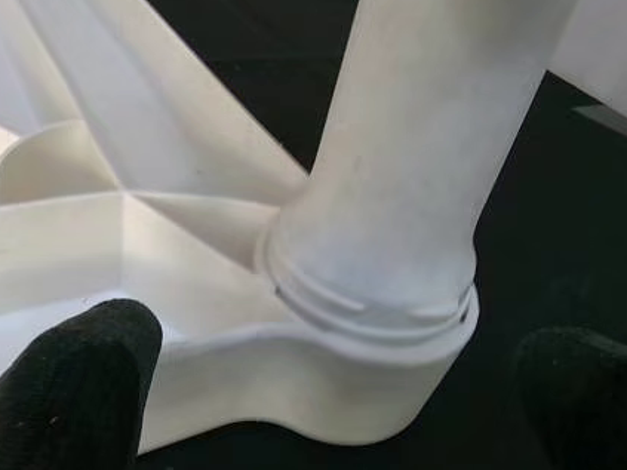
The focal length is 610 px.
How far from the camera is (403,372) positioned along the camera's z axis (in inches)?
5.94

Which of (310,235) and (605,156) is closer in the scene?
(310,235)

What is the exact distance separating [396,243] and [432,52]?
0.043 m

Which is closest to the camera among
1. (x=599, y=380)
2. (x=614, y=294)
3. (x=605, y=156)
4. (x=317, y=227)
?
(x=599, y=380)

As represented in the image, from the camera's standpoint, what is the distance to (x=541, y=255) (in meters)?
0.262

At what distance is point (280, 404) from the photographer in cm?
16.3

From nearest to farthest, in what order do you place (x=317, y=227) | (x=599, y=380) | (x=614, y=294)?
(x=599, y=380) < (x=317, y=227) < (x=614, y=294)

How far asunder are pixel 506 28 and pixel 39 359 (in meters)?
0.095

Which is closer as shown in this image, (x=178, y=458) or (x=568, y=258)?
(x=178, y=458)

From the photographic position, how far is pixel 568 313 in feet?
0.776

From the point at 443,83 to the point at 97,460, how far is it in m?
0.089

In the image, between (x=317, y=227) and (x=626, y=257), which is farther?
(x=626, y=257)

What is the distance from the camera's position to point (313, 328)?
0.146 m

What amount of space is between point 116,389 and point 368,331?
7.7 centimetres

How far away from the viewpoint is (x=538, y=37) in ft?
0.377

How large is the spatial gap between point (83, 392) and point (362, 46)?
87 millimetres

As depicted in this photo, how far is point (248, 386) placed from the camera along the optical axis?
15.6cm

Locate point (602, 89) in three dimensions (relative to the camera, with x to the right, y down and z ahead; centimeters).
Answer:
(18.7, -9.4, 39.5)

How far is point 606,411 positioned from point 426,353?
0.075 meters

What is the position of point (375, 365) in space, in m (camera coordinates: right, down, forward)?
(0.015, 0.032, 0.147)

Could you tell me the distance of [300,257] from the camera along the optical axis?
148 mm

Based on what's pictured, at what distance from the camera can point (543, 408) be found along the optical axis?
0.093 metres

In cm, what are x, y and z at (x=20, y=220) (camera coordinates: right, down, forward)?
(-7.5, -0.4, 15.5)
